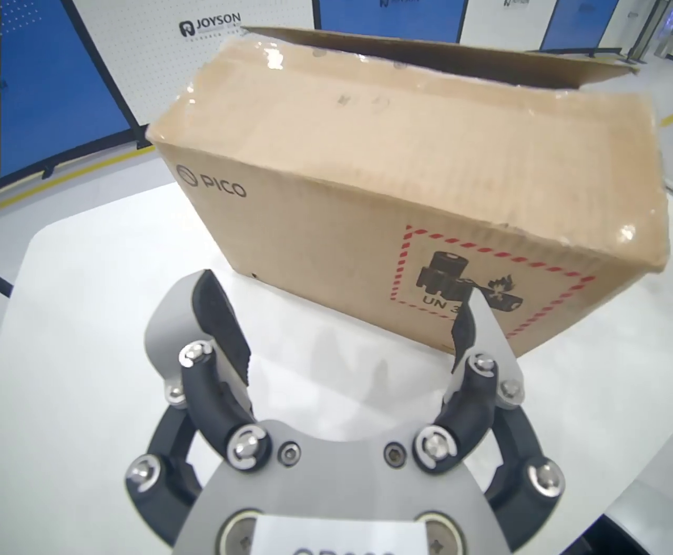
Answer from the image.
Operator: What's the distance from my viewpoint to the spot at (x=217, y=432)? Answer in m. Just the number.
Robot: 0.064
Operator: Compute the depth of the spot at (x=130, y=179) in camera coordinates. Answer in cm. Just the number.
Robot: 159.2
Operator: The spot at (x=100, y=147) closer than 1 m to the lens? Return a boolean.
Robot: False
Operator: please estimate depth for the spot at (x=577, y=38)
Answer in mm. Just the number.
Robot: 2906
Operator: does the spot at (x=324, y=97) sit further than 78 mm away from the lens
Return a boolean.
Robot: True
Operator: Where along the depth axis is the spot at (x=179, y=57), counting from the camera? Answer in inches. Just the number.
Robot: 62.9
